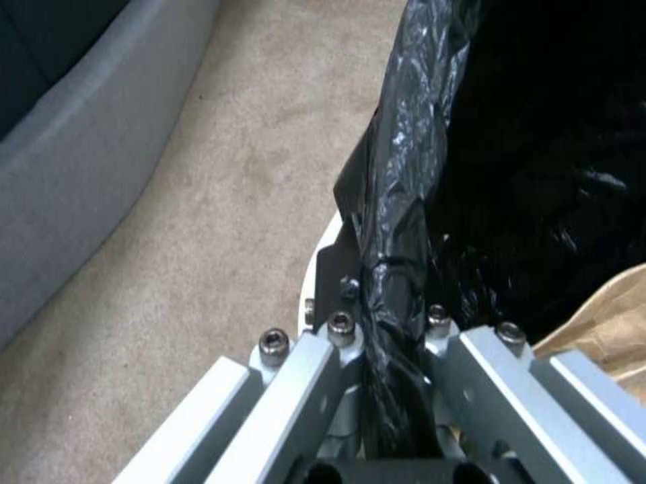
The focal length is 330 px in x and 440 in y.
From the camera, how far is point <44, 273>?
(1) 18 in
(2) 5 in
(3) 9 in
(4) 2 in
(1)
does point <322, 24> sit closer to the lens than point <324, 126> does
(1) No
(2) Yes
(1)
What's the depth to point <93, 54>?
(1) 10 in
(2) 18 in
(2)
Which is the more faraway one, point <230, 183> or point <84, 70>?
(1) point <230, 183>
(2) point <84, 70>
(1)
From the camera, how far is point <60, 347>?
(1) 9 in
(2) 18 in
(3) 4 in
(2)
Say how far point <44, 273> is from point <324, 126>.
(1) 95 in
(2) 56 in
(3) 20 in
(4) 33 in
(3)
